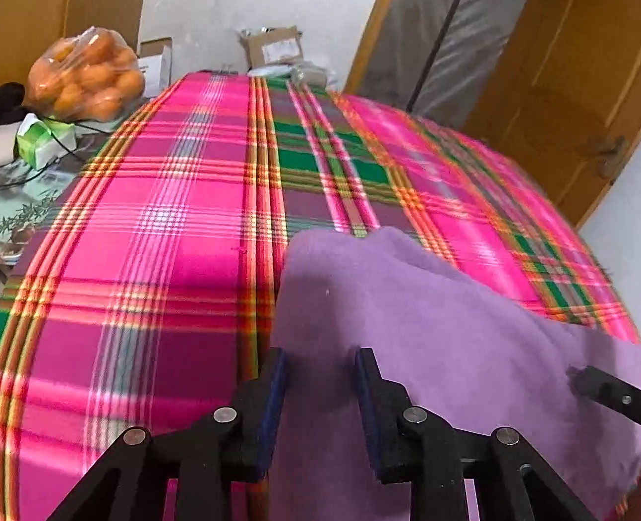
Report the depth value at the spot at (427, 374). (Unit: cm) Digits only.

13.7

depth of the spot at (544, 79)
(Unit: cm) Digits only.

94.6

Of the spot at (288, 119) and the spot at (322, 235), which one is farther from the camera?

spot at (288, 119)

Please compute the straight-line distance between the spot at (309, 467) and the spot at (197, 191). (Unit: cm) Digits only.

19.6

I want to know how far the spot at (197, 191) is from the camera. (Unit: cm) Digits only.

21.4

